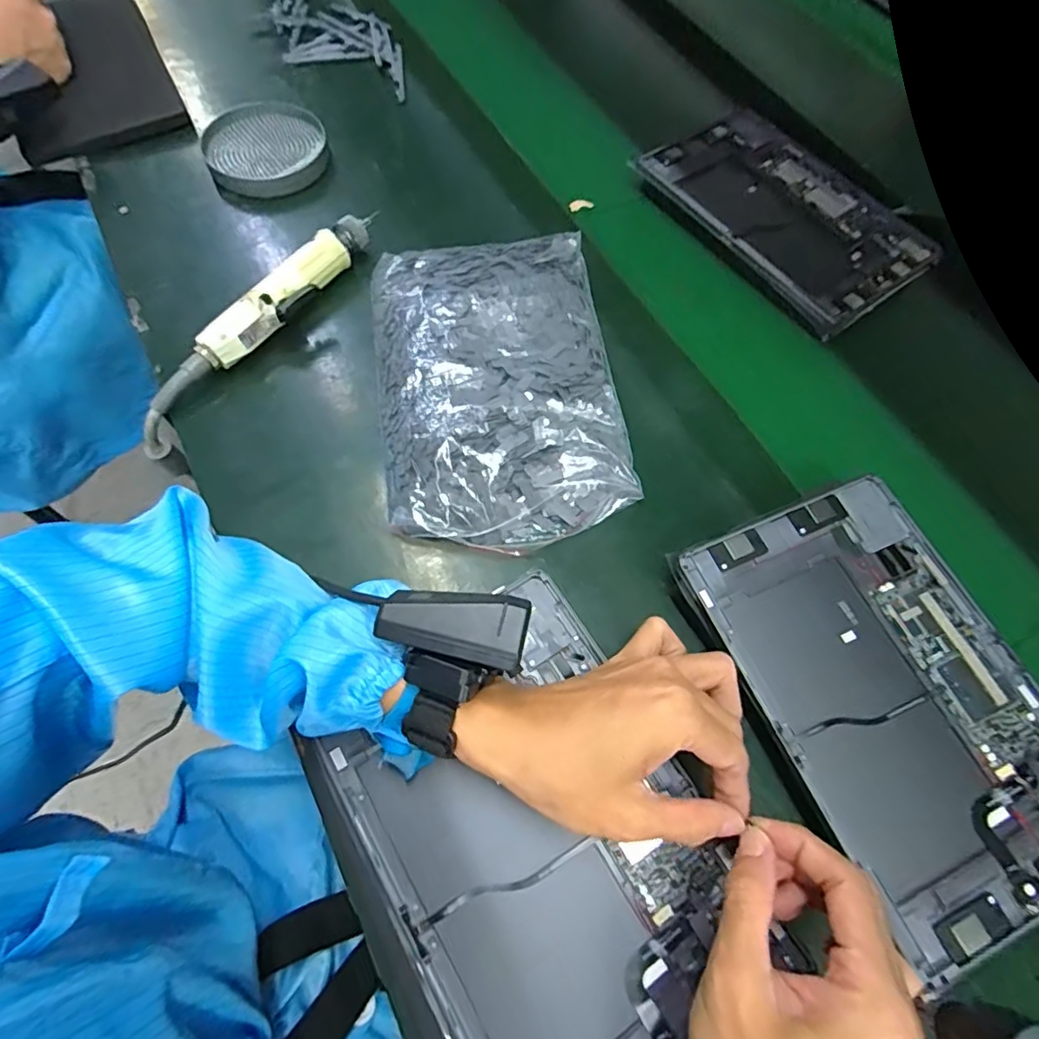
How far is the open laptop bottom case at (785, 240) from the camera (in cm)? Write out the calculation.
Opposite edges: (695, 134), (885, 301)
Real size ~ 24.5 cm
Apparent size = sqrt((885 - 695)**2 + (301 - 134)**2) = 253 px
Focal length ~ 570 px
Depth = focal length * real size / apparent size = 570 * 24.5 / 253 = 55.2 cm
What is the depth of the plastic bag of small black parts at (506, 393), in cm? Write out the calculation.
Opposite edges: (512, 241), (512, 554)
Real size ~ 24.4 cm
Apparent size = 554 - 241 = 313 px
Depth = focal length * real size / apparent size = 570 * 24.4 / 313 = 44.4 cm
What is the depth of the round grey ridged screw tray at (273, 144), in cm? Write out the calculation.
Opposite edges: (200, 150), (329, 150)
Real size ~ 12.5 cm
Apparent size = 329 - 200 = 129 px
Depth = focal length * real size / apparent size = 570 * 12.5 / 129 = 55.2 cm
